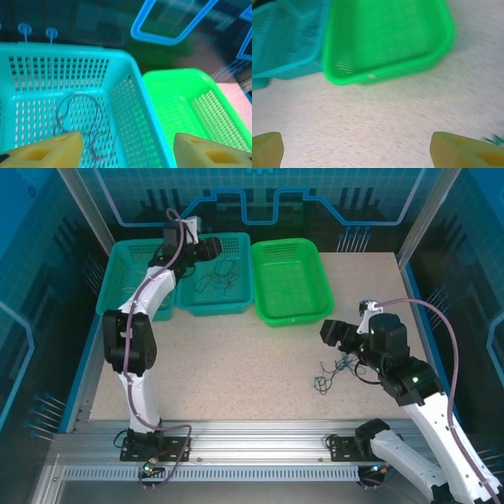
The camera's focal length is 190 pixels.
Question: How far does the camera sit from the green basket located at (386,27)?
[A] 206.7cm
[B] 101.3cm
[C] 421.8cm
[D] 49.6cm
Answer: D

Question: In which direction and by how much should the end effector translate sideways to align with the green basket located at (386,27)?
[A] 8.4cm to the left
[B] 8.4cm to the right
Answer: B

